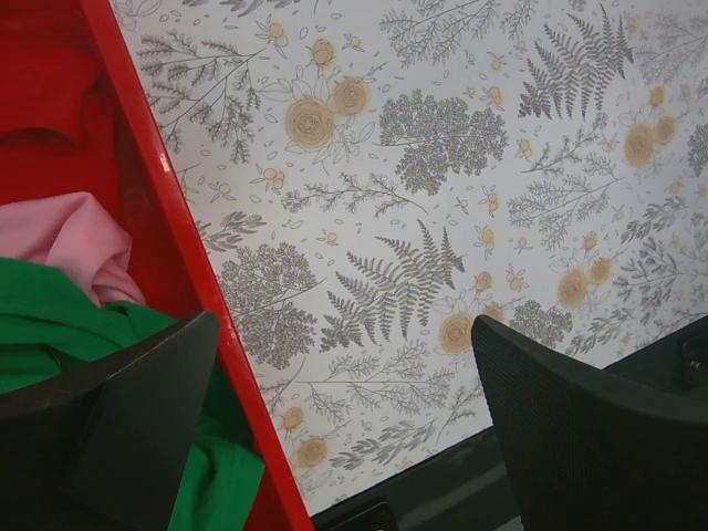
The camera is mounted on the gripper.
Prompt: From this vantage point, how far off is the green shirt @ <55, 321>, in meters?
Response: It's roughly 0.217 meters from the lens.

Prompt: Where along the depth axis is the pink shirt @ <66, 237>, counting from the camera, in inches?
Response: Maybe 9.6 inches.

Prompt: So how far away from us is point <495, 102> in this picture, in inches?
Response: I'd say 15.6 inches.

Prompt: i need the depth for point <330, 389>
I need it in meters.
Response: Approximately 0.384 meters.

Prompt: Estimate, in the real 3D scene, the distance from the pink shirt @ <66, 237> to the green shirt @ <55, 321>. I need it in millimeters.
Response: Roughly 54 millimeters in a straight line.

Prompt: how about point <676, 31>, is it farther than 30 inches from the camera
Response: no

